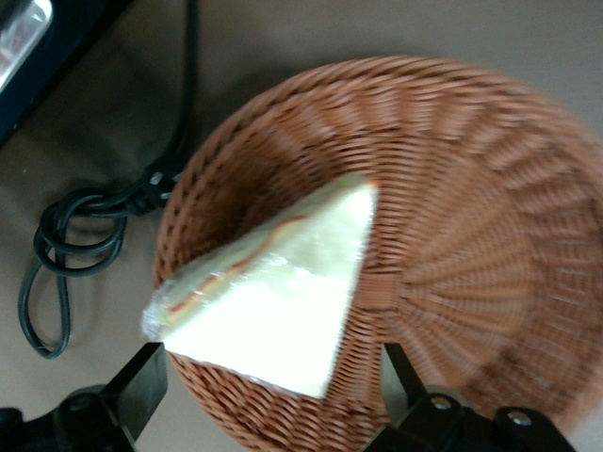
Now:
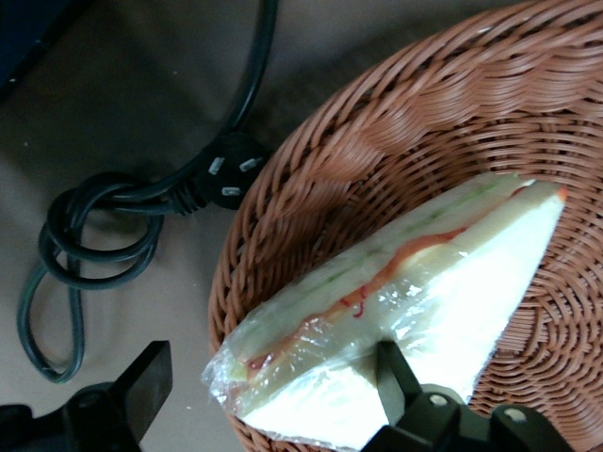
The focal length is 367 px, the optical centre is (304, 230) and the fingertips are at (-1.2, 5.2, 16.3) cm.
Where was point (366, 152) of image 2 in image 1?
[255, 162]
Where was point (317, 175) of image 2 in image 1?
[218, 179]
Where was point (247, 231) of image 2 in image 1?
[173, 220]
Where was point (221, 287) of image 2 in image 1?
[159, 262]
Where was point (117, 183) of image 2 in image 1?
[90, 195]
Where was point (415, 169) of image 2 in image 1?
[299, 173]
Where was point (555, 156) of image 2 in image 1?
[393, 159]
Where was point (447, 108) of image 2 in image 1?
[307, 129]
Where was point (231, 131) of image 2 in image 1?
[169, 153]
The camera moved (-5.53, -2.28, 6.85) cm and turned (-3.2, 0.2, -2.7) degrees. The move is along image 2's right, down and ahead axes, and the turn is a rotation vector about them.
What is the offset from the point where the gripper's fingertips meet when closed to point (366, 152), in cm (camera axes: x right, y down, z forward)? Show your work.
Match in image 1: (255, 162)
Lens distortion: small
Corrected for the turn = (255, 162) rotated by (3.2, -0.2, 2.7) degrees = (257, 138)
Disparity in x = 257 - 366 = -109 px
Pixels from centre = 257 - 304 = -47 px
Depth = (focal length × move right - pixels from centre × move ahead) / disparity = (367 × (-5.53) - (-47) × 6.85) / (-109) = (-2029.51 - (-321.95)) / (-109) = -1707.56 / (-109) = 15.7 cm
Right of the camera = (x - centre x) × depth / focal length = (366 - 304) × 15.7 / 367 = 2.7 cm
Down from the camera = (y - centre y) × depth / focal length = (152 - 230) × 15.7 / 367 = -3.3 cm
From the fingertips = (right, down, depth) - fingertips = (2.7, -3.3, 15.7) - (-1.2, 5.2, 16.3) = (3.9, -8.5, -0.6) cm
Between the fingers? no
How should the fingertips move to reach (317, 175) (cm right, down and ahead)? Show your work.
Match in image 1: (218, 179)
Lens distortion: small
Corrected for the turn = (218, 179) rotated by (3.2, -0.2, 2.7) degrees = (219, 154)
Disparity in x = 219 - 317 = -98 px
Pixels from centre = 219 - 304 = -85 px
Depth = (focal length × move right - pixels from centre × move ahead) / disparity = (367 × (-5.53) - (-85) × 6.85) / (-98) = (-2029.51 - (-582.25)) / (-98) = -1447.26 / (-98) = 14.8 cm
Right of the camera = (x - centre x) × depth / focal length = (317 - 304) × 14.8 / 367 = 0.5 cm
Down from the camera = (y - centre y) × depth / focal length = (175 - 230) × 14.8 / 367 = -2.2 cm
From the fingertips = (right, down, depth) - fingertips = (0.5, -2.2, 14.8) - (-1.2, 5.2, 16.3) = (1.7, -7.4, -1.5) cm
Between the fingers? no
